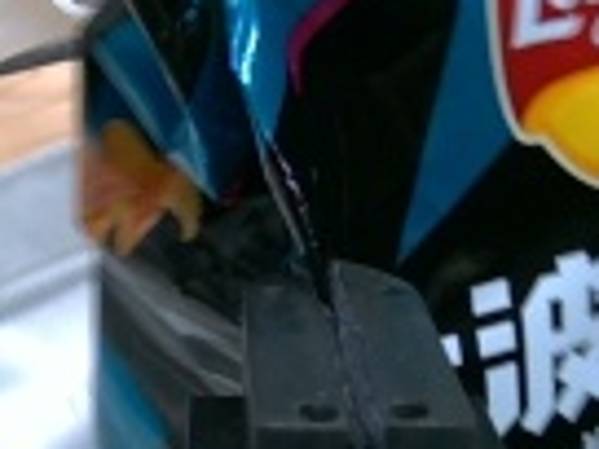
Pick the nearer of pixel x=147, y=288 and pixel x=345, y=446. pixel x=345, y=446
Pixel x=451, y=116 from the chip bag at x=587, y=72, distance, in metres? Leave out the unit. 0.024
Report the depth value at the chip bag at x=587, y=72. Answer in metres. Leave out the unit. 0.129
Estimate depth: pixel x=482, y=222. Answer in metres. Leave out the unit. 0.125
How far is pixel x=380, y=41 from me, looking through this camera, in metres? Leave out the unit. 0.108
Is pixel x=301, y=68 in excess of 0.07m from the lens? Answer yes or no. yes
